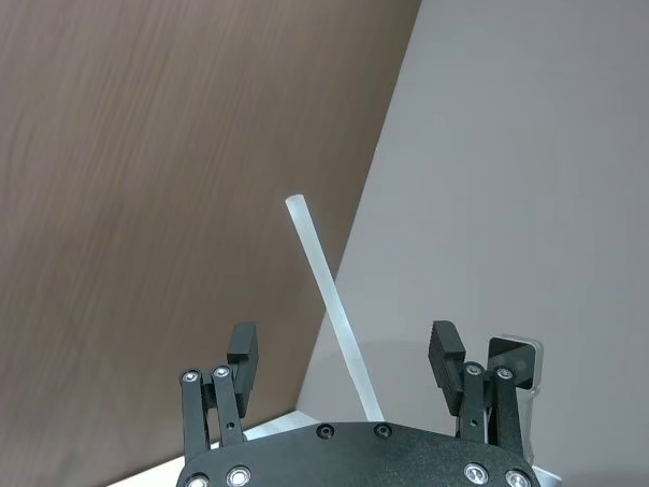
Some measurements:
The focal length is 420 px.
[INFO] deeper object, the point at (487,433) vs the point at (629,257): the point at (629,257)
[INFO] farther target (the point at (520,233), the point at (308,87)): the point at (520,233)
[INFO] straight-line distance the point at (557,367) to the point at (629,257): 22 centimeters
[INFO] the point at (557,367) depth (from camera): 73 centimeters
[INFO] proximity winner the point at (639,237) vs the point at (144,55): the point at (144,55)
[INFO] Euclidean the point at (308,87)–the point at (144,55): 29 centimeters
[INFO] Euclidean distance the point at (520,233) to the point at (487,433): 71 centimeters
